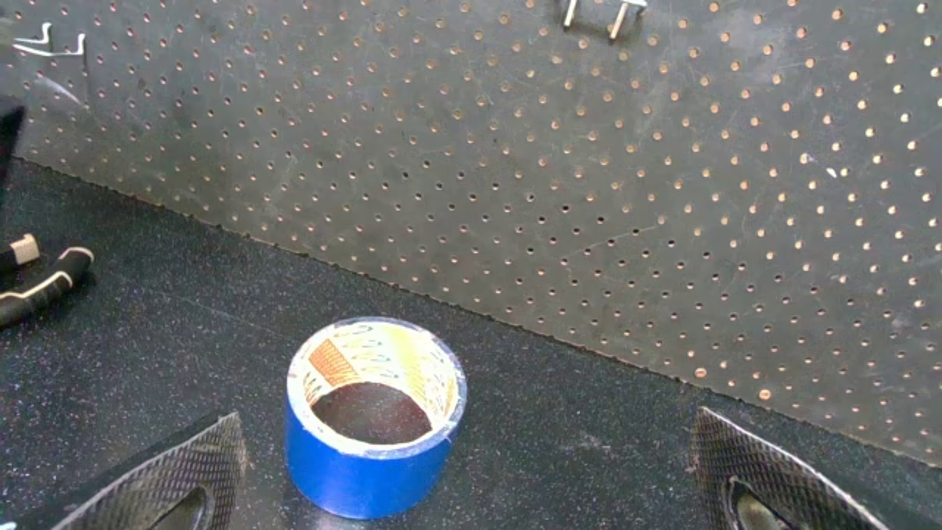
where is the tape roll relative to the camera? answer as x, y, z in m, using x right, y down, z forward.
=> [-0.046, 0.093, 0.213]
